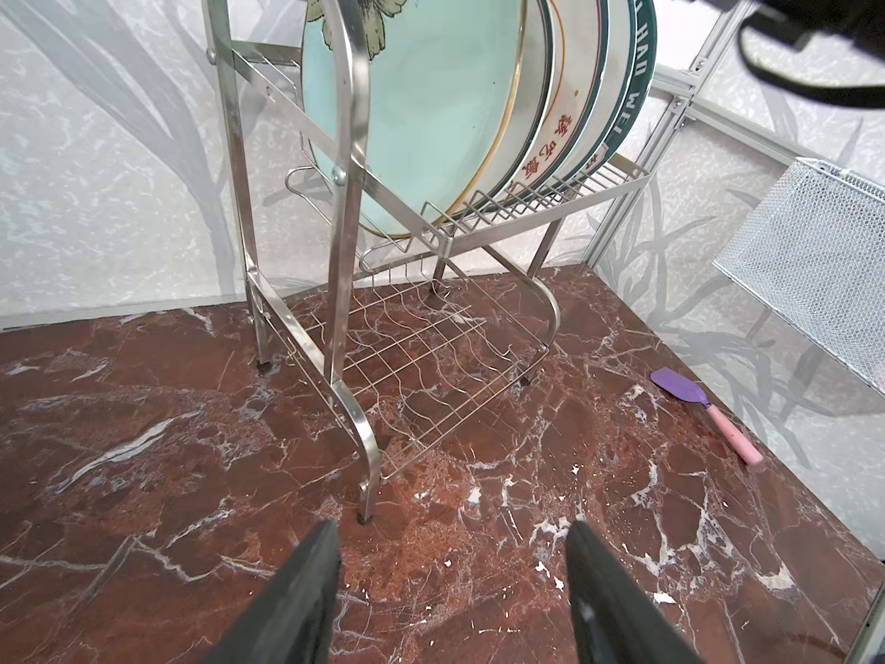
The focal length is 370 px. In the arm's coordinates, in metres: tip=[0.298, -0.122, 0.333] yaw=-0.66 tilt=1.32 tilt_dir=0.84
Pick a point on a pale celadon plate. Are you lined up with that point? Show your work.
Pale celadon plate: at (416, 114)
Spot straight below the gripper: below the image
Offset right in the image ≈ -0.033 m
Offset up in the image ≈ 0.245 m
Image right, in the arm's axes = (cos(yaw), sin(yaw)) = (cos(-0.66), sin(-0.66)) = (0.790, -0.613)
Image up, in the arm's axes = (-sin(yaw), cos(yaw)) = (0.613, 0.790)
Move = offset right × image right + offset up × image up = -0.033 × (0.790, -0.613) + 0.245 × (0.613, 0.790) = (0.124, 0.214) m
Goal = tip + move = (0.298, -0.122) + (0.124, 0.214) = (0.422, 0.092) m
Distance to move = √(0.124² + 0.214²) = 0.247 m
Lined up (within 0.02 m)? 0.247 ≥ 0.02, so no
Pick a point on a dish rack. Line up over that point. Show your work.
Dish rack: at (342, 231)
Spot straight below the gripper: below the image
Offset right in the image ≈ -0.063 m
Offset up in the image ≈ 0.171 m
Image right, in the arm's axes = (cos(yaw), sin(yaw)) = (cos(-0.66), sin(-0.66)) = (0.790, -0.613)
Image up, in the arm's axes = (-sin(yaw), cos(yaw)) = (0.613, 0.790)
Move = offset right × image right + offset up × image up = -0.063 × (0.790, -0.613) + 0.171 × (0.613, 0.790) = (0.055, 0.174) m
Goal = tip + move = (0.298, -0.122) + (0.055, 0.174) = (0.353, 0.052) m
Distance to move = √(0.055² + 0.174²) = 0.182 m
Lined up before moving (within 0.02 m)? 0.182 ≥ 0.02, so no
